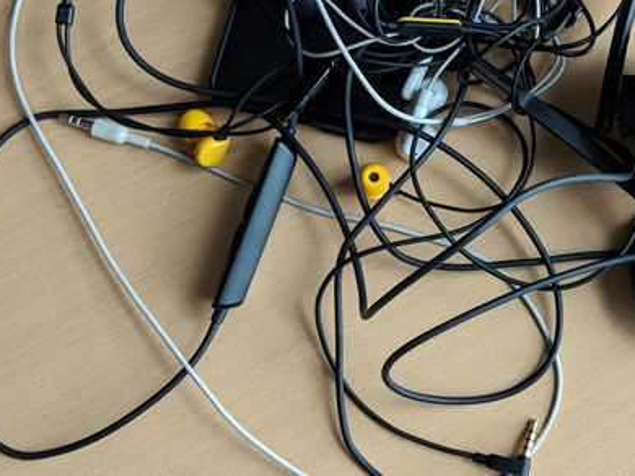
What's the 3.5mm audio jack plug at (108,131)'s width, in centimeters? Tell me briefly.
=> My estimate is 0.8 cm.
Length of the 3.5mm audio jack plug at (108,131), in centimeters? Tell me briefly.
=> around 3.9 cm
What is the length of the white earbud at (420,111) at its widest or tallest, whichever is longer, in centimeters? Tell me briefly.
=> Roughly 3.3 cm.
